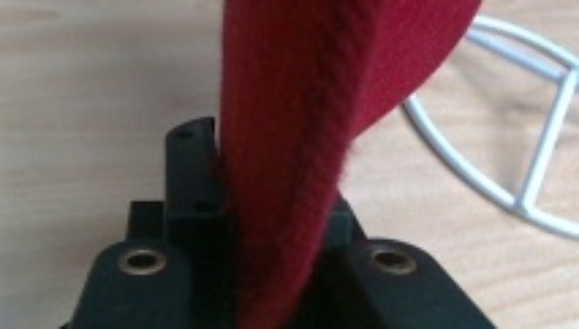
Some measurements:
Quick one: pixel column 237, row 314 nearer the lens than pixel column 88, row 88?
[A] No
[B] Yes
B
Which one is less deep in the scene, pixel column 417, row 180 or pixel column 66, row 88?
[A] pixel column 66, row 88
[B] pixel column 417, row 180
A
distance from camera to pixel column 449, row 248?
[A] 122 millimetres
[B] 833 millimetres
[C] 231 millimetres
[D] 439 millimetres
C
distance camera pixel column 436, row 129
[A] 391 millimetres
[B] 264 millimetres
B
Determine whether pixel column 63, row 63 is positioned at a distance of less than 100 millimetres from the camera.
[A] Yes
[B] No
B
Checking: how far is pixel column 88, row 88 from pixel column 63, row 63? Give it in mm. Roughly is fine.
15 millimetres
